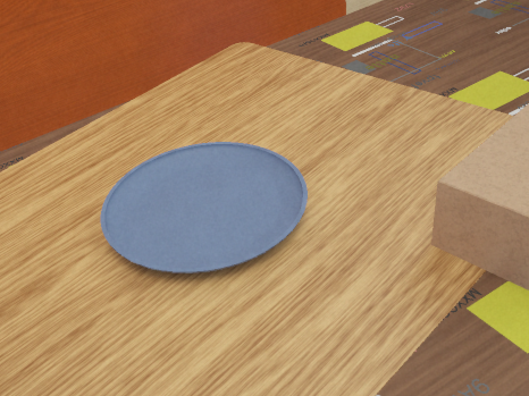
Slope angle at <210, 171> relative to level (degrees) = 0
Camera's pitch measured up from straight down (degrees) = 52
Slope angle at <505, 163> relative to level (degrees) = 0
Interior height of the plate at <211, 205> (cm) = 0.9
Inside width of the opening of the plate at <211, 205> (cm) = 16.3
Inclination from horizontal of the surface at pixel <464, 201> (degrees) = 90
